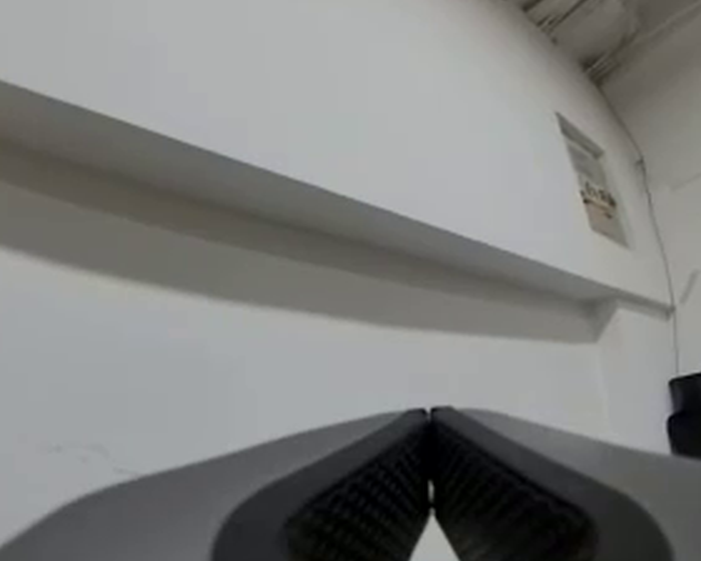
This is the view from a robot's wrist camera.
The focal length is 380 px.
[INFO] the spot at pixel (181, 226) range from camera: 621 millimeters
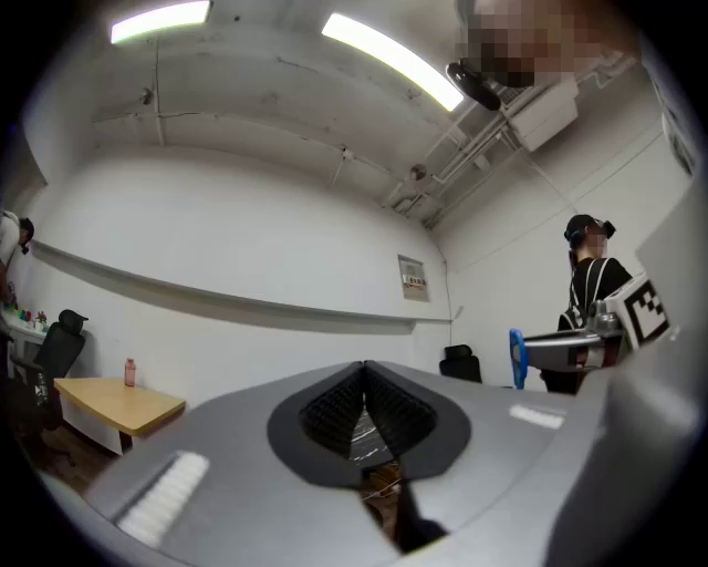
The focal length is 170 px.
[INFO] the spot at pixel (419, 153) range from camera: 1647 millimeters
